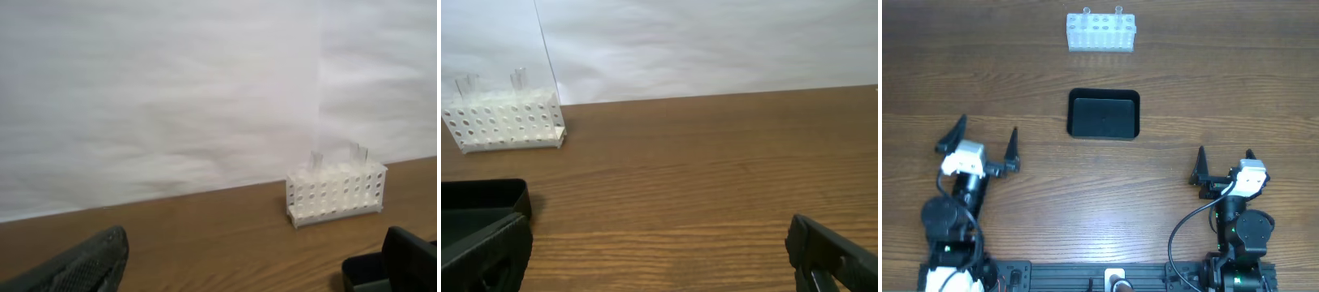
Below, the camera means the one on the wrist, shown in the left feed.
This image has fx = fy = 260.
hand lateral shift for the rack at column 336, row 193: 0.129 m to the right
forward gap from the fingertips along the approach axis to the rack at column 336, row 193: 0.325 m
